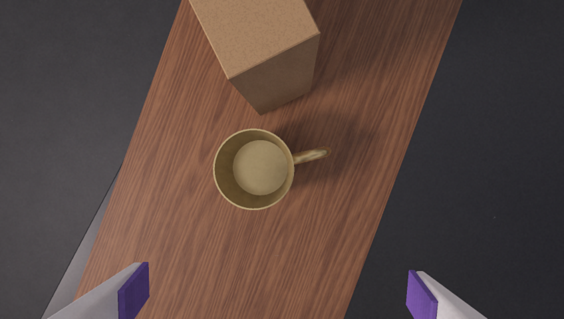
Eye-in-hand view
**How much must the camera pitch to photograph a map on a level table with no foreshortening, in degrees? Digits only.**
2

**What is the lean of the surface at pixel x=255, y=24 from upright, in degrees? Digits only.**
90

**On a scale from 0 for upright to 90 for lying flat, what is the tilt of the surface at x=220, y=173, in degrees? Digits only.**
5

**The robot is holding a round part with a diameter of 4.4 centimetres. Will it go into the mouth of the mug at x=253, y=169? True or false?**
True.

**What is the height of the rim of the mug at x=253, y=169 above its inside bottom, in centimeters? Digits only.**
6.3

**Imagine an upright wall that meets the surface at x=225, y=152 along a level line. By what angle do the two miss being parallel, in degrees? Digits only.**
5

